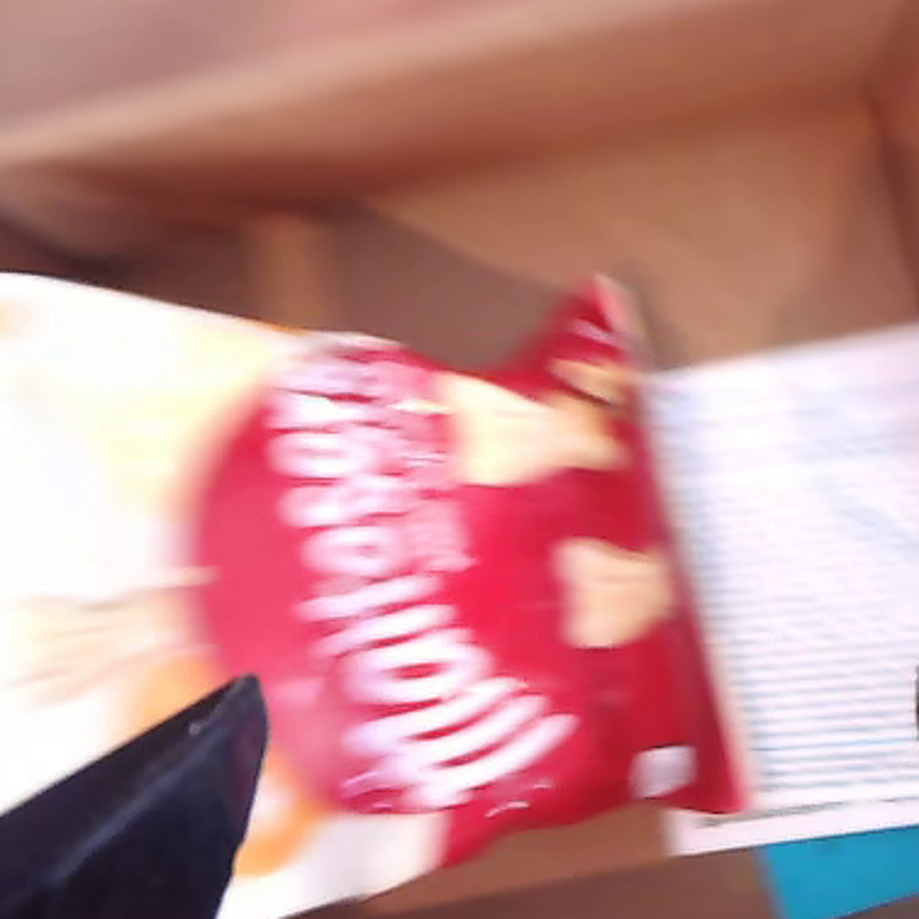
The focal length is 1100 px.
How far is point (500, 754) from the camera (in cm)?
17.6
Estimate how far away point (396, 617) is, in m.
0.173
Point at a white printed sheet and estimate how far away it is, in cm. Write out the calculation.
Location: (827, 571)
Edges: (793, 348), (854, 829)
Size in pixels = √((854 − 793)² + (829 − 348)²) = 485 px
Real size ≈ 9.6 cm
Depth = focal length × real size / size in pixels = 1100 × 9.6 / 485 = 21.8 cm
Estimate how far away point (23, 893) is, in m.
0.085
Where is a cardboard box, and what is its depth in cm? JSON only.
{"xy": [778, 181], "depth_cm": 21.8}
